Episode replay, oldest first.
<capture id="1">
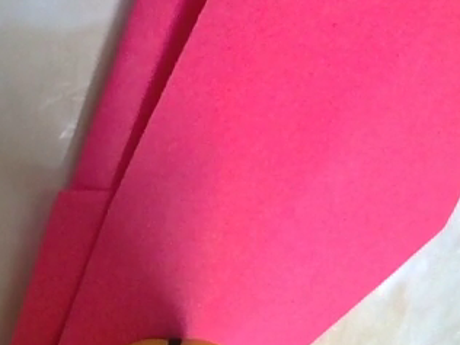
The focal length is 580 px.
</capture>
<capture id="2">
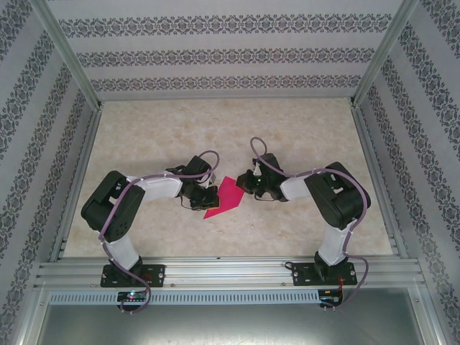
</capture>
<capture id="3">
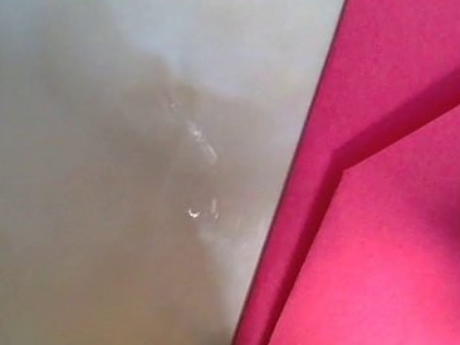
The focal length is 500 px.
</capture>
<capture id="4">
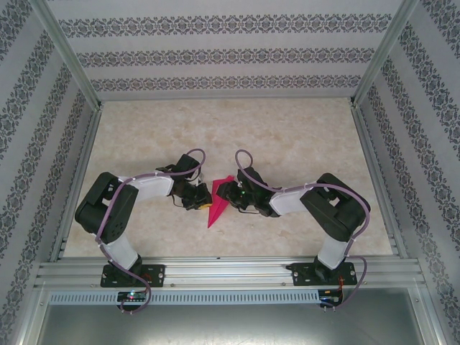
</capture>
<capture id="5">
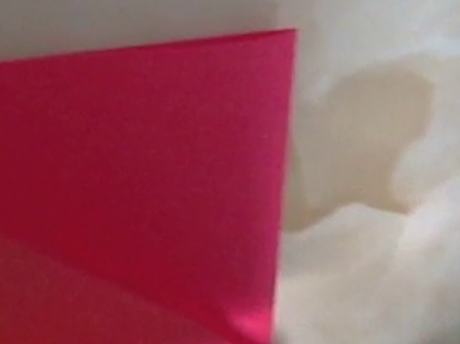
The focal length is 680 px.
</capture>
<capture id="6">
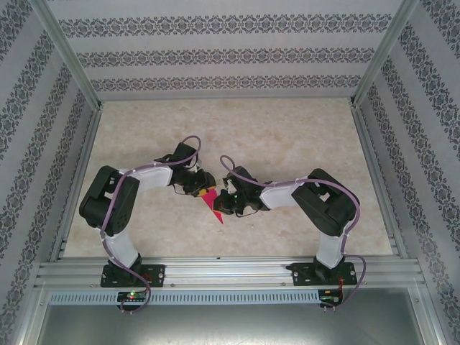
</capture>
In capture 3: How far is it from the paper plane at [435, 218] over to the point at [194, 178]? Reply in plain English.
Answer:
Going straight from the paper plane at [435, 218] to the point at [194, 178] covers 5.0 cm.
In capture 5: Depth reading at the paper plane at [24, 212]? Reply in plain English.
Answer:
Looking through the camera, the paper plane at [24, 212] is about 7.6 cm away.
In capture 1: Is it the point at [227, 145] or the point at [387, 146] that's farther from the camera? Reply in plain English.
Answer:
Between the point at [227, 145] and the point at [387, 146], the greater distance from the camera belongs to the point at [387, 146].
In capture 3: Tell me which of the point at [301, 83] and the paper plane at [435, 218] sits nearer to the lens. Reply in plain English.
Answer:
Comparing how far the point at [301, 83] and the paper plane at [435, 218] are from the camera, the nearer is the point at [301, 83].
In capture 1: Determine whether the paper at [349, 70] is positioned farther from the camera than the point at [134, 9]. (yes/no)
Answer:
yes
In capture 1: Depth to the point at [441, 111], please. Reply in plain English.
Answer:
The distance from the camera to the point at [441, 111] comes out to 11.4 cm.
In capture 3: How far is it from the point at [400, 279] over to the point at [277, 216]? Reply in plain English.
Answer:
In the real scene, the point at [400, 279] and the point at [277, 216] are separated by 3.2 cm, point to point.
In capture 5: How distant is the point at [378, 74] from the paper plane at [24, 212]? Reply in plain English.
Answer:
The distance of the paper plane at [24, 212] from the point at [378, 74] is about 5.5 cm.
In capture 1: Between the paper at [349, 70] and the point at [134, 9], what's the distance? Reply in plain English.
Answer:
Straight-line distance, the paper at [349, 70] to the point at [134, 9]: 4.0 cm.
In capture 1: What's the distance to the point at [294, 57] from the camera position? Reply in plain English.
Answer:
The point at [294, 57] sits 8.4 cm from the camera.
